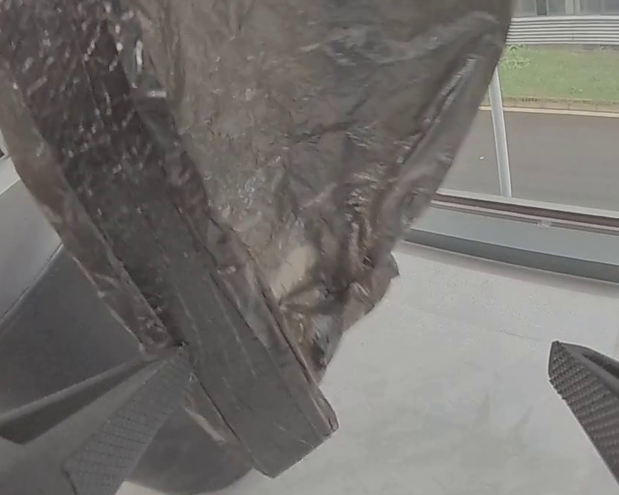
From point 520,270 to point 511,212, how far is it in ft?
0.342

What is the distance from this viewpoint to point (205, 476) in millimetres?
515

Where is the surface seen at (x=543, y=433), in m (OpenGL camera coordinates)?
(0.296, -0.262, -0.443)

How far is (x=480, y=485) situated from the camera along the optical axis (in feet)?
1.424

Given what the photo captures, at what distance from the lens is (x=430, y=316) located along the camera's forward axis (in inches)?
24.73

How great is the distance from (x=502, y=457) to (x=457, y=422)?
7.7 centimetres

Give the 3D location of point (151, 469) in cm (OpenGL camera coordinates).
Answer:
(-20.2, -28.5, -45.9)

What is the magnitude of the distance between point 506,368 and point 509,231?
0.763 ft

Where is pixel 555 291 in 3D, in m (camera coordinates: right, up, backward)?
(0.392, -0.087, -0.554)

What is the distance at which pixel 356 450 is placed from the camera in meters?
0.537

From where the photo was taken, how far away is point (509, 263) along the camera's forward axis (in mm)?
622

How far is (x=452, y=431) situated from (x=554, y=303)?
0.254m

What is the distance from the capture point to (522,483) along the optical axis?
0.415 metres

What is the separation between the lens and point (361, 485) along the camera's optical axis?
0.503 metres

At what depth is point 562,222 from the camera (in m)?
0.569

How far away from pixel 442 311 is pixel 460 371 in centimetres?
11.3

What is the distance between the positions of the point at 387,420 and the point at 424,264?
287 mm

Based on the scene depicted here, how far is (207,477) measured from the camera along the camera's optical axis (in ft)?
1.706
